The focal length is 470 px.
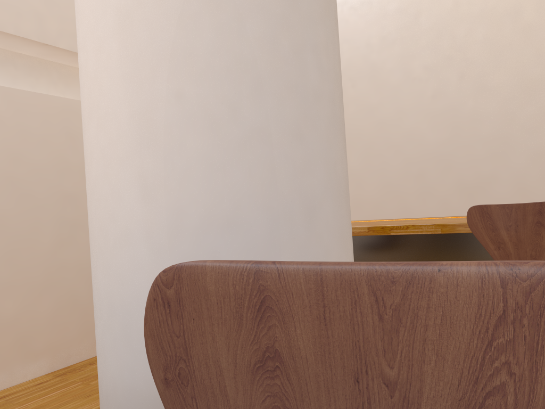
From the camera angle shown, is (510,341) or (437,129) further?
(437,129)

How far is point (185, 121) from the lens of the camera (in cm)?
59

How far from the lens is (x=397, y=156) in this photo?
4877mm

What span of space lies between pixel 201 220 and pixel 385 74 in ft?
15.5

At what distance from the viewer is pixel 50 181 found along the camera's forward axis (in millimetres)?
2374

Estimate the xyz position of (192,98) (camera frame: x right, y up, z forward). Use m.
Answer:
(-0.10, 0.13, 0.59)

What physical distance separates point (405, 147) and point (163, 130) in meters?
4.53

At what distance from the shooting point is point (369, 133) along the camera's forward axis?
5032 millimetres

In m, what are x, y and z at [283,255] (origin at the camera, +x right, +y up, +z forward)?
(0.01, -0.07, 0.61)

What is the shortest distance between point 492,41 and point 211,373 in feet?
15.8

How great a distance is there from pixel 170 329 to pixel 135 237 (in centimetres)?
22

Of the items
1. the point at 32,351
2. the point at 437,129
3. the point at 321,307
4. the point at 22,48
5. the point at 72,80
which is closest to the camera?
the point at 321,307

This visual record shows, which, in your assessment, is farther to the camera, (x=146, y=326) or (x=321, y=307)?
(x=146, y=326)

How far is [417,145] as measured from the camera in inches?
188

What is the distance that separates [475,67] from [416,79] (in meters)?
0.55

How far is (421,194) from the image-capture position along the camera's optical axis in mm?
4762

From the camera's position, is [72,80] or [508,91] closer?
[72,80]

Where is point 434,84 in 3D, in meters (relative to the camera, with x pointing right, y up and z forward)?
(1.60, 1.19, 4.67)

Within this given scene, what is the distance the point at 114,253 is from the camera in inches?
25.0

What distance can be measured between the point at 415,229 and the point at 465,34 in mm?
3038

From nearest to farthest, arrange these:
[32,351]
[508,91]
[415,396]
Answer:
1. [415,396]
2. [32,351]
3. [508,91]

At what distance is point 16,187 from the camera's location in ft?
7.29

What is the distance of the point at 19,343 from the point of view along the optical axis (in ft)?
7.20
